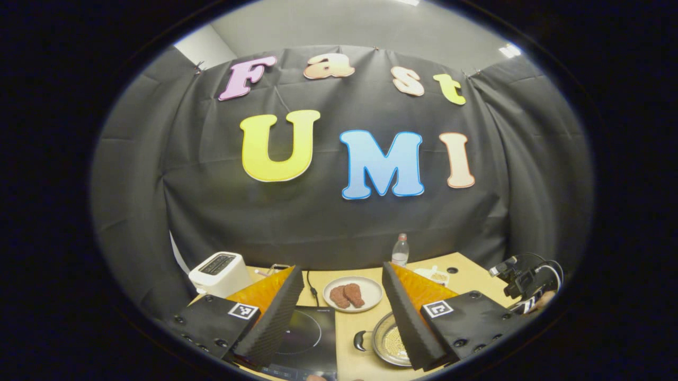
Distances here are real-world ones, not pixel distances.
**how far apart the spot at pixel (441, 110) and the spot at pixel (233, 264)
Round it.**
1.19 meters

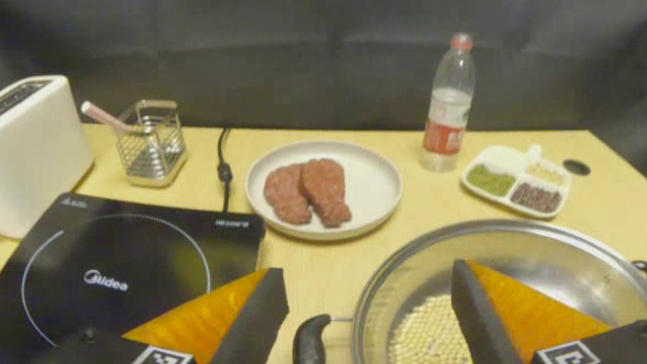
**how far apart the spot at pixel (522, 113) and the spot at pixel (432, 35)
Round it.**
0.27 meters

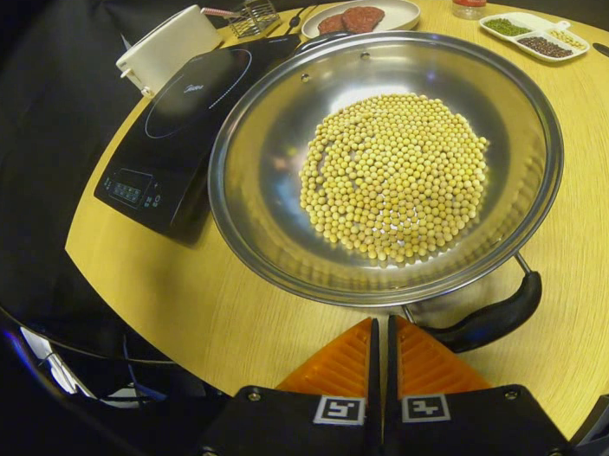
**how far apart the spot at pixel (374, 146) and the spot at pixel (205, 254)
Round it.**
0.21 meters

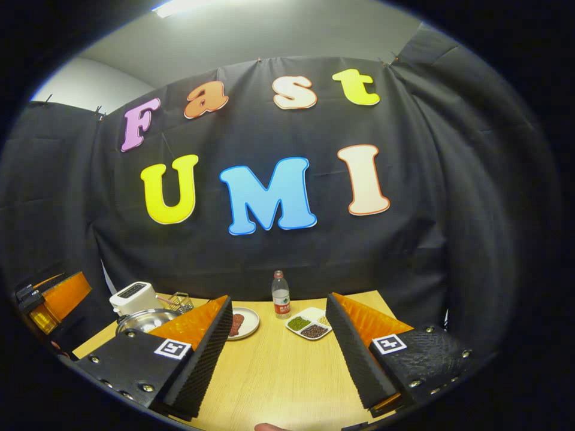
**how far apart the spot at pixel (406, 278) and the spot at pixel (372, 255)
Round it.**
0.23 meters

